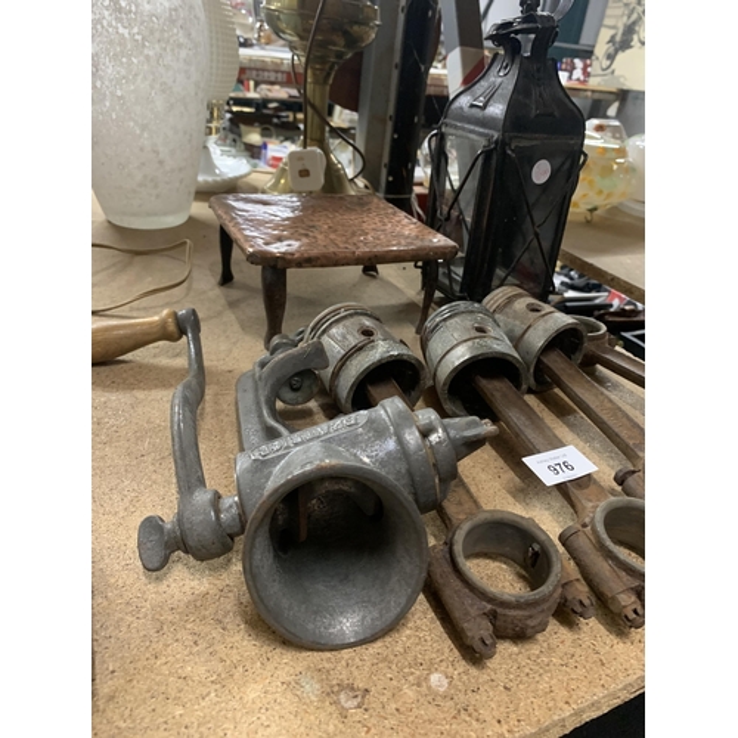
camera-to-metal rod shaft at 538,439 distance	47.7 centimeters
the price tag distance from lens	46.1 centimeters
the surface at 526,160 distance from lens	57.4 centimeters
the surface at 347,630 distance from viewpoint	36.5 centimeters
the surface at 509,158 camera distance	56.4 centimeters
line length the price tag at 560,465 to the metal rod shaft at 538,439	2.3 centimeters
